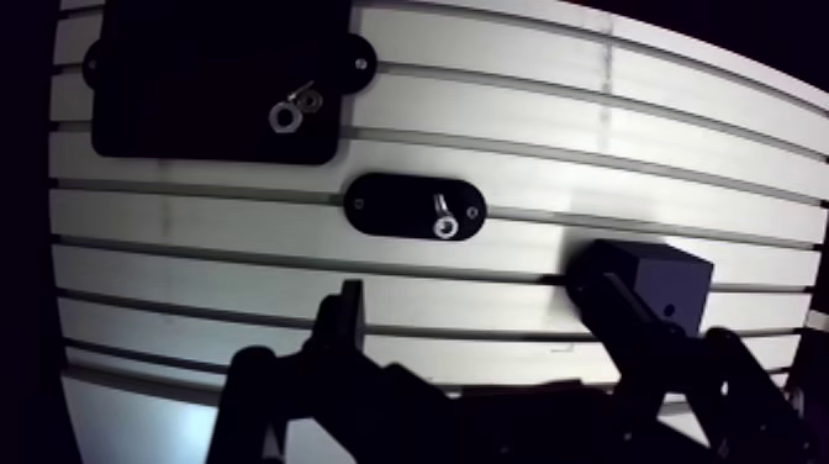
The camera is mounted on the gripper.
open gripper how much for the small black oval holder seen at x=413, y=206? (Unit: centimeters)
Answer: Approximately 4.4 centimeters
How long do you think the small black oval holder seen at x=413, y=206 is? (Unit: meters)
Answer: Approximately 0.107 meters
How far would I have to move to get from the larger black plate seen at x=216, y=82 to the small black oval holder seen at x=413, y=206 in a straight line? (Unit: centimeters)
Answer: Approximately 17.4 centimeters
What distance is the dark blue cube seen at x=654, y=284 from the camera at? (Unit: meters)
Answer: Approximately 0.299 meters
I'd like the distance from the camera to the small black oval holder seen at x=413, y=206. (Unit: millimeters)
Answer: Approximately 340 millimeters
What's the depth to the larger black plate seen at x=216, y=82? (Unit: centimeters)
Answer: Approximately 32.0 centimeters
